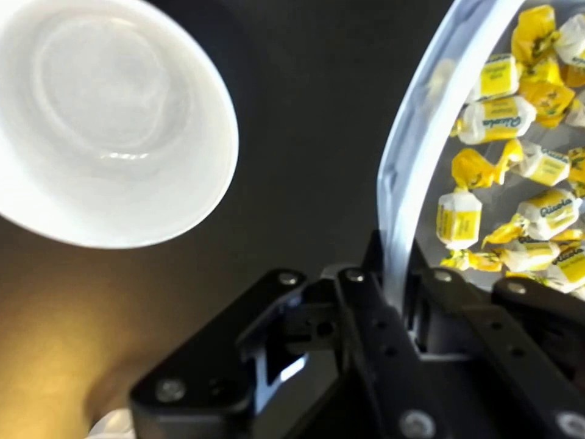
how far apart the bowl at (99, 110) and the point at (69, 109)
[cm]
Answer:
1.9 centimetres.
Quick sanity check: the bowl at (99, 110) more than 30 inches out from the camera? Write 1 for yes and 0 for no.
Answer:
0
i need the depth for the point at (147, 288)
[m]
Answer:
0.412 metres.
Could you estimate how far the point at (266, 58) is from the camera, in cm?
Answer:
30.9 centimetres.
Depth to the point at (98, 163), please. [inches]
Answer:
12.9 inches.
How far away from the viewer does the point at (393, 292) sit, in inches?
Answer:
5.5 inches.
